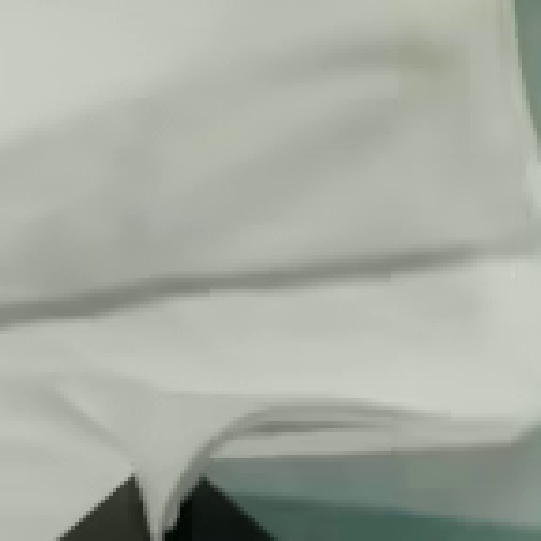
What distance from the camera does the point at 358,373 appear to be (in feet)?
0.874

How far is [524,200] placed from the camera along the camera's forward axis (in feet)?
0.763

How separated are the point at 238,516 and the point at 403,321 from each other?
0.111 meters

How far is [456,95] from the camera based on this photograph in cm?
23.7

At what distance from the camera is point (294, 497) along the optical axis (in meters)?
0.286

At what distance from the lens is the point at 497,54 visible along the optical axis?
23.0cm

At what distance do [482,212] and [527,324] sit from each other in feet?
0.105

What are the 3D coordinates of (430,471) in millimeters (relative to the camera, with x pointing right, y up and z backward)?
(47, -60, -260)

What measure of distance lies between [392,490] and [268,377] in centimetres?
5.2

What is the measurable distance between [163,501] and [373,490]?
4.04 inches

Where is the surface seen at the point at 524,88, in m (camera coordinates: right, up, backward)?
(0.062, 0.045, -0.228)

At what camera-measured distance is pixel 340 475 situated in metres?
0.277

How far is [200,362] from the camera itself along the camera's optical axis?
0.301 m

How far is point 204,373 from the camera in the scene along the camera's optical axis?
301 millimetres

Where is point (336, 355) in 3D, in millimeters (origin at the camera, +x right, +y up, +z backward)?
(20, -26, -271)

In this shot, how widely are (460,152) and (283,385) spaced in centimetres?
9.2

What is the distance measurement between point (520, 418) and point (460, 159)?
72mm

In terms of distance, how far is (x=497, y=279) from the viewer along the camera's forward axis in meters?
0.240
